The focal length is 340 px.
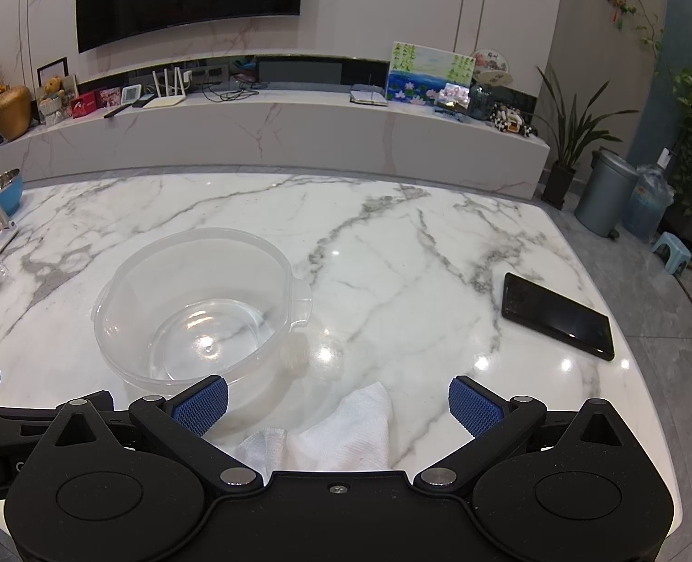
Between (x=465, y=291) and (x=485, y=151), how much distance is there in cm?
125.0

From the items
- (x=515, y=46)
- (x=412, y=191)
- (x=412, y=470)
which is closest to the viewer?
(x=412, y=470)

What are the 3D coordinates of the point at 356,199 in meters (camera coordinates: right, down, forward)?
(0.016, -0.121, 0.501)

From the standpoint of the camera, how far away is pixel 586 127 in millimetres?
1205

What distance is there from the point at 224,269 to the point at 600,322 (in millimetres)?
449

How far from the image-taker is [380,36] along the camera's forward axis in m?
1.253

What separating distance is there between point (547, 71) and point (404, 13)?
0.764 meters

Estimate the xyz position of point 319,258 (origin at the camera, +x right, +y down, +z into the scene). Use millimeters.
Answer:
(-30, -26, 394)

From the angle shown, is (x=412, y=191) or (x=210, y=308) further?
(x=412, y=191)

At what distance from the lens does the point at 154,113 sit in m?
1.249

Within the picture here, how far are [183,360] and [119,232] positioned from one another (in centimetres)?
25.9

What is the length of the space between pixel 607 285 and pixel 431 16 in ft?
4.504

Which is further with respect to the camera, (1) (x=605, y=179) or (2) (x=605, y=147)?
(2) (x=605, y=147)

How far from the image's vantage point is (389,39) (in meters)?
1.260

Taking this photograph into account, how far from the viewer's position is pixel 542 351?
0.320 meters

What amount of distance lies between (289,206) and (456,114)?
48.14 inches

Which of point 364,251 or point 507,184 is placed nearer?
point 364,251

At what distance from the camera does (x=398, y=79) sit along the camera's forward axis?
136.5 centimetres

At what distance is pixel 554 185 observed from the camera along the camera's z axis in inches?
57.52

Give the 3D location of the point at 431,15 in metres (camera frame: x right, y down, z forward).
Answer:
(0.386, -1.197, 1.160)

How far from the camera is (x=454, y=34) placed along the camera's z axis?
121.1cm

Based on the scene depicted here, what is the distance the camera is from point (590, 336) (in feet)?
1.078

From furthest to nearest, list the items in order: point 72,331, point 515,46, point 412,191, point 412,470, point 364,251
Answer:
point 515,46
point 412,191
point 364,251
point 72,331
point 412,470
